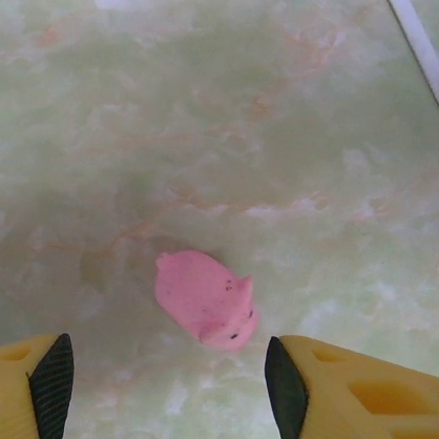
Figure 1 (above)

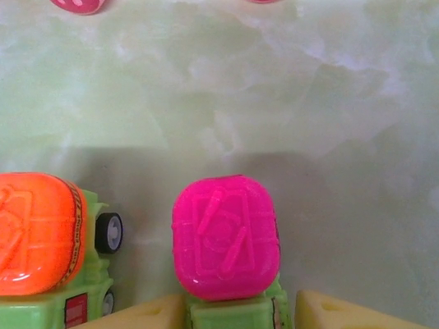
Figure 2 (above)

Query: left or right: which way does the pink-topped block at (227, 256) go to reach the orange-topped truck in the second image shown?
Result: left
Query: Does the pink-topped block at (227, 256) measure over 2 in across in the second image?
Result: no
